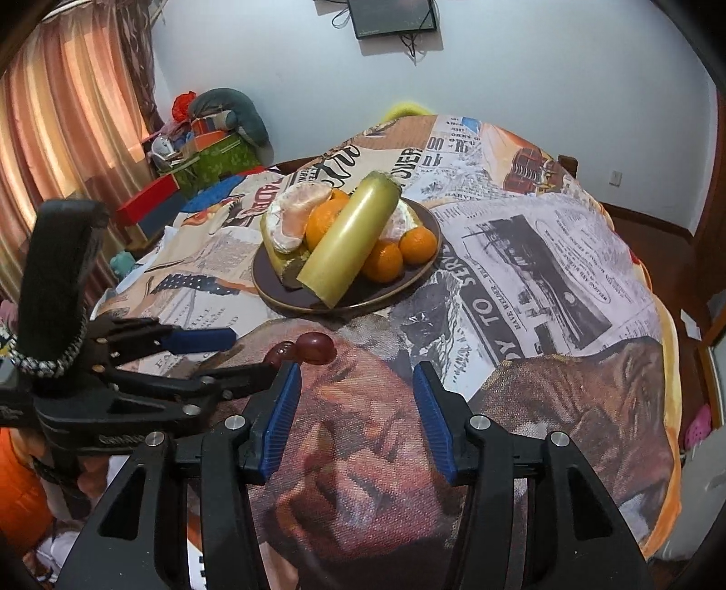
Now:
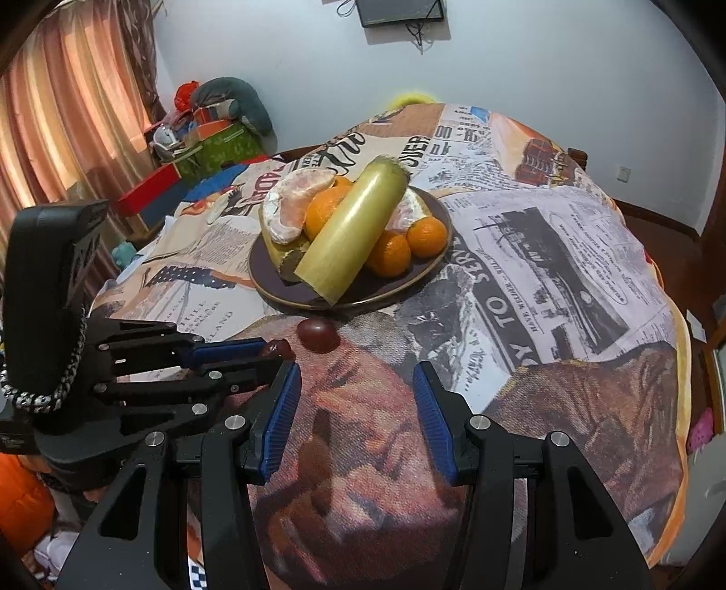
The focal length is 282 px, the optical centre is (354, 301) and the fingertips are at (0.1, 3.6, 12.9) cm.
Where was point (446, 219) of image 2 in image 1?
[436, 229]
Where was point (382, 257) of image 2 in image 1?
[376, 264]
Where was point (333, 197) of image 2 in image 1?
[331, 209]
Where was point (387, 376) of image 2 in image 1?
[383, 371]
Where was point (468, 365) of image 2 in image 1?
[455, 360]
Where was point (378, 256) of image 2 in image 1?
[372, 263]
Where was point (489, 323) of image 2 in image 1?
[475, 322]
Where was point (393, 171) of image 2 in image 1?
[386, 186]
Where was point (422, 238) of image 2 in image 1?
[413, 247]
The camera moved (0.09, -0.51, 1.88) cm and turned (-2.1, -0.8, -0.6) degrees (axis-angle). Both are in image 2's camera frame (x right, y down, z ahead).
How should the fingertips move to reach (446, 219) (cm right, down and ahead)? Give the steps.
Match in image 1: (436, 229)
Lens distortion: small
With the camera's turn undone = (436, 229) rotated by (2.1, 0.8, 0.6) degrees = (442, 218)
Disparity in x = 442 - 446 = -4 px, too small to triangulate
Depth by eye ≈ 23.8 cm
Right of the camera ≈ 8.3 cm
Down from the camera ≈ -7.4 cm
Offset = (right, down, depth) - fingertips = (8.3, -7.4, 23.8) - (0.1, 3.6, 12.9) = (8.2, -11.0, 10.9) cm
Would the fingertips close on that exact spot? no
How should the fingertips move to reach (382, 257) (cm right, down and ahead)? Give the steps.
Match in image 1: (376, 264)
Lens distortion: small
With the camera's turn undone = (376, 264) rotated by (2.1, 0.8, 0.6) degrees = (381, 254)
Disparity in y = 254 - 257 = -3 px, too small to triangulate
Depth by eye ≈ 19.9 cm
Right of the camera = (x - centre x) * depth / focal length = (382 - 354) * 19.9 / 282 = 2.0 cm
Down from the camera = (y - centre y) * depth / focal length = (257 - 301) * 19.9 / 282 = -3.1 cm
Offset = (right, down, depth) - fingertips = (2.0, -3.1, 19.9) - (0.1, 3.6, 12.9) = (1.9, -6.7, 7.0) cm
Would the fingertips close on that exact spot? no
